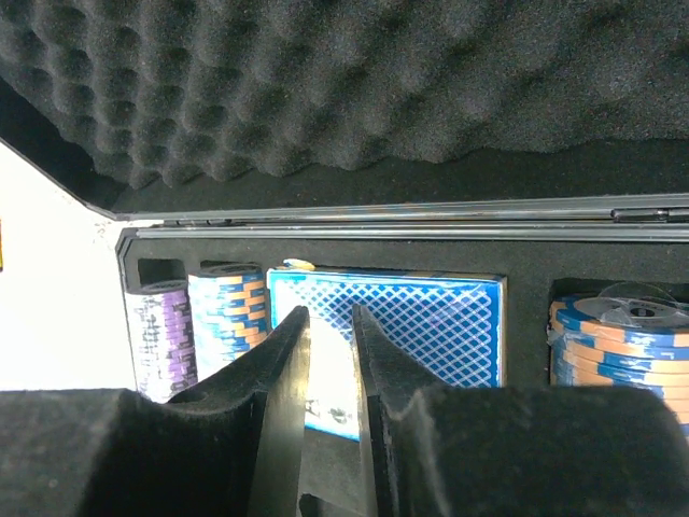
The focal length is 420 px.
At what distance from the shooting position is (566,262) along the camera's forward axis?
12.3 cm

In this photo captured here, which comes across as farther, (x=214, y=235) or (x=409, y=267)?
(x=214, y=235)

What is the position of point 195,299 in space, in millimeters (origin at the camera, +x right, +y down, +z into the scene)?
(-67, 17, 185)

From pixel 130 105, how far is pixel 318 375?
0.457 feet

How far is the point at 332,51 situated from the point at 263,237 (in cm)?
8.2

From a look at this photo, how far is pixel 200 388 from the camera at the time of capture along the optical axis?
8.0 cm

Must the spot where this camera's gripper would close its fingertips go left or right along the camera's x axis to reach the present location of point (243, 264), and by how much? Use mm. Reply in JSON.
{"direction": "left", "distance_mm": 40}

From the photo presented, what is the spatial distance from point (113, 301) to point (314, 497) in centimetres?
24.1

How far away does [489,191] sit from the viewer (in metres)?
0.13

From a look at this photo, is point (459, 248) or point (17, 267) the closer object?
point (459, 248)

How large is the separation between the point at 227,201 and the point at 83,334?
288 mm

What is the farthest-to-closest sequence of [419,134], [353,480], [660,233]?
1. [353,480]
2. [419,134]
3. [660,233]

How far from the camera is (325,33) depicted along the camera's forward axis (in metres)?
0.12

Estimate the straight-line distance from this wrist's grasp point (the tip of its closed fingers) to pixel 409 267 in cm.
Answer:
3.3

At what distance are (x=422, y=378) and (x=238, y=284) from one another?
0.12m

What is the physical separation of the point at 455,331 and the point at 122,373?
12.74 inches

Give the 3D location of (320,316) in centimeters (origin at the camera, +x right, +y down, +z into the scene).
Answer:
(-1.0, 2.1, 16.0)

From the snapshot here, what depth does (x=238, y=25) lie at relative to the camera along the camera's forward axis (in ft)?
0.42

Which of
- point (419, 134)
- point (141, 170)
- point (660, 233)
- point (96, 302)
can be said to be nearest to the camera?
point (660, 233)

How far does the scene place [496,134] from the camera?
0.13 m

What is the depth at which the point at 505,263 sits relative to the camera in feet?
0.43

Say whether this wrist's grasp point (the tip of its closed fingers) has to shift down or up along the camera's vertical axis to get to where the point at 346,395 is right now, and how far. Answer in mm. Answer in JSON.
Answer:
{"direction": "down", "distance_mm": 31}

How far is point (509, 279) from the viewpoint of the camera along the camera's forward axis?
132 mm

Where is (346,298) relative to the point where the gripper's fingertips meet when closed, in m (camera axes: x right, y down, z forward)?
(0.005, -0.006, 0.004)

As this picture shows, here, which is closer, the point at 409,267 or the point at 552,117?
the point at 552,117

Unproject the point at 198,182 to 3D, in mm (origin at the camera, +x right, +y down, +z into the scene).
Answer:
(-68, -36, 192)

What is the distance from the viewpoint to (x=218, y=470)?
5.7 cm
